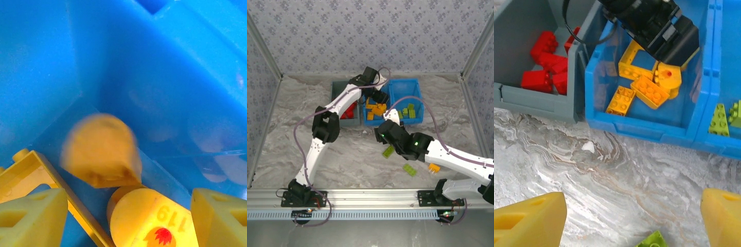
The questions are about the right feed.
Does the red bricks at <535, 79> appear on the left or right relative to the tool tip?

Left

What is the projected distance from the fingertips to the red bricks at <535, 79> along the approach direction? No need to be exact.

~27 cm

